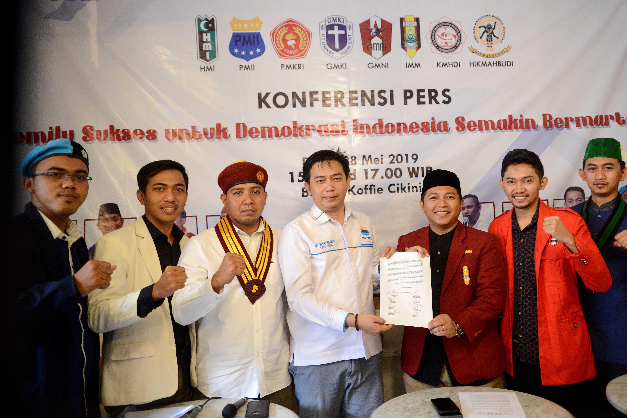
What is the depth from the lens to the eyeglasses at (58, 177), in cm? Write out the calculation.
Opposite edges: (32, 176), (89, 182)
Actual size across the line of sight ≈ 18.8 cm
Apparent size = √((89 − 32)² + (182 − 176)²) = 57 px
Focal length ≈ 540 px
Distance = focal length × actual size / apparent size = 540 × 18.8 / 57 = 178.1 cm
